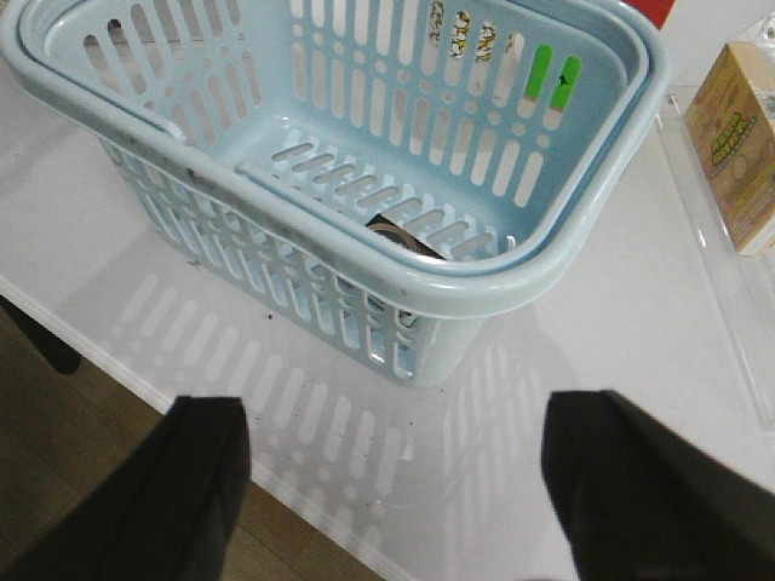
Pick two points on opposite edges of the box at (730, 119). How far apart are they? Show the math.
Physical size ≈ 15.7 cm
Edges: (730, 44), (730, 236)
Apparent size = 236 − 44 = 192 px
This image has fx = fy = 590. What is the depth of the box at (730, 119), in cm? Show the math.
Distance from the camera = focal length × physical size ÷ apparent size = 590 × 15.7 ÷ 192 = 48.2 cm
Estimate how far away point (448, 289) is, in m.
0.230
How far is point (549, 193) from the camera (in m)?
0.420
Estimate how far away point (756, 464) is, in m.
0.387
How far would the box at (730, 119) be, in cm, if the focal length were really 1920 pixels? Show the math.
Distance from the camera = focal length × physical size ÷ apparent size = 1920 × 15.7 ÷ 192 = 157.0 cm
